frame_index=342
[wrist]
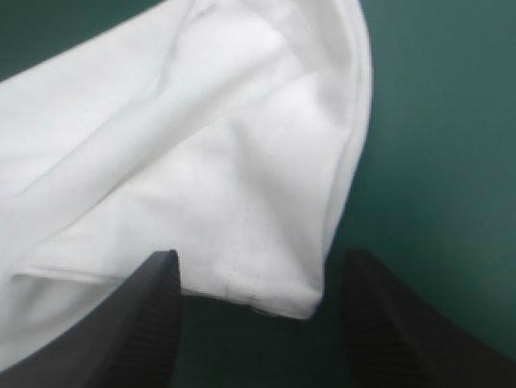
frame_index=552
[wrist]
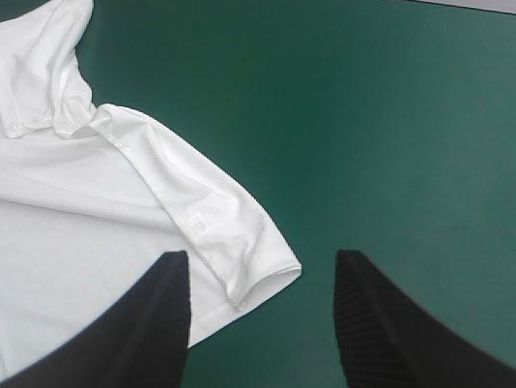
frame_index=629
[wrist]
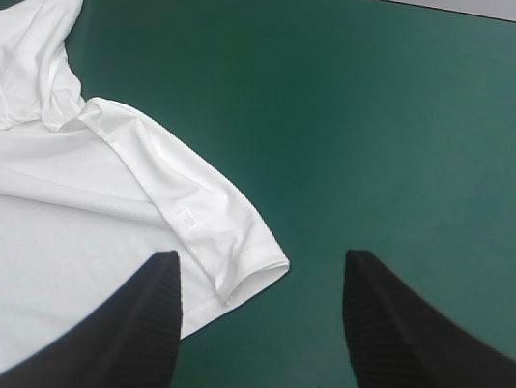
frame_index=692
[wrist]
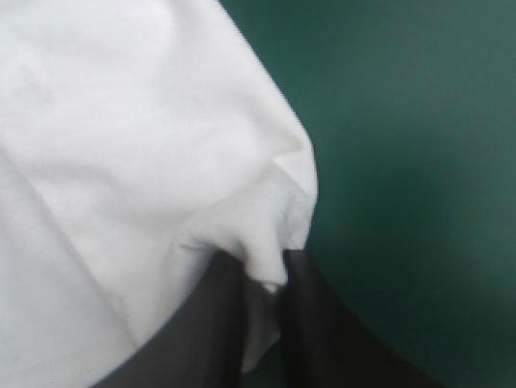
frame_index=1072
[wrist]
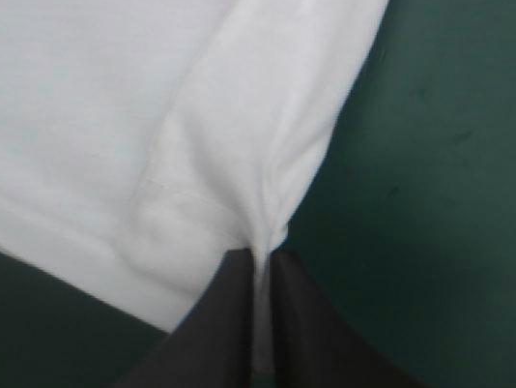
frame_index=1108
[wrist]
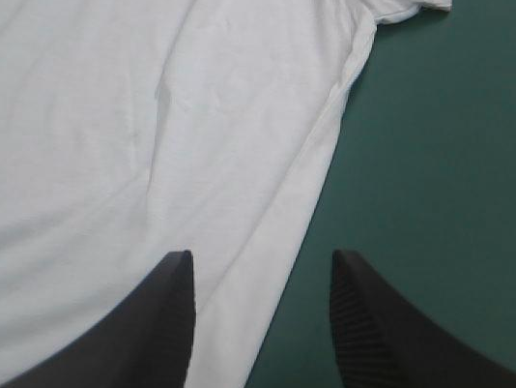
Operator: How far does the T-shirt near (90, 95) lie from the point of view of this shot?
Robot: 346 mm
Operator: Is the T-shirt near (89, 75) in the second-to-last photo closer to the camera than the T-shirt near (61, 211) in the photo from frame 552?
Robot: Yep
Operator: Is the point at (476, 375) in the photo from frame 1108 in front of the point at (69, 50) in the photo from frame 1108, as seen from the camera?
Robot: Yep
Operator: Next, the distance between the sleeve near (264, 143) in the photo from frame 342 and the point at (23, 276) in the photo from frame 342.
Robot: 74 mm
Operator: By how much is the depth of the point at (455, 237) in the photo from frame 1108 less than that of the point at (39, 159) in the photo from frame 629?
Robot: 274 mm
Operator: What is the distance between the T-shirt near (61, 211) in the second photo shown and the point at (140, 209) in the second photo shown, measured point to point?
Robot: 100 mm
